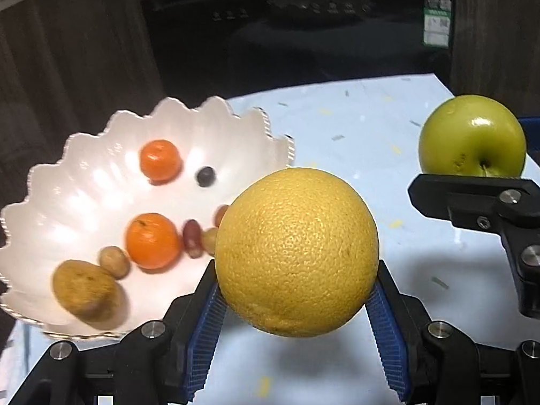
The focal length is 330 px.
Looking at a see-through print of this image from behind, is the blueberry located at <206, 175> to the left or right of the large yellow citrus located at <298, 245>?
right

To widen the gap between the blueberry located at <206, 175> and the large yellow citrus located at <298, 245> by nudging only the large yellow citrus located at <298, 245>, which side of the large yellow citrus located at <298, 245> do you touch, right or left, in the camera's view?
left

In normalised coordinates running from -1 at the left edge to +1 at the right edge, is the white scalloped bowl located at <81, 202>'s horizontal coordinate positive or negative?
negative

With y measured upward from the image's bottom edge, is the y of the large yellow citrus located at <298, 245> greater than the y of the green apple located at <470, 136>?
no

